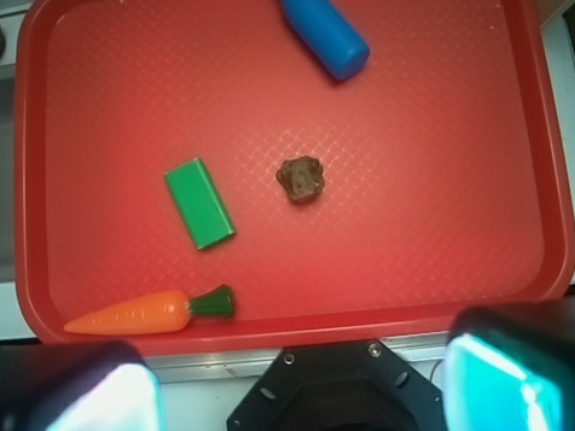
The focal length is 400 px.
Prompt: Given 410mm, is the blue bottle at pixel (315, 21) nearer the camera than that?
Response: yes

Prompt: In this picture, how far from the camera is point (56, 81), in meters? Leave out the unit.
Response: 0.33

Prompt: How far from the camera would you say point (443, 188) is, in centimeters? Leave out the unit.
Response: 31

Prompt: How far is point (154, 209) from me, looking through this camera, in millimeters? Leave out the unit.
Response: 318

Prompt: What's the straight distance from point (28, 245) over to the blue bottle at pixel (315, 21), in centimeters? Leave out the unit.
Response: 28

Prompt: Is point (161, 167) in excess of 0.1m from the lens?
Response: yes

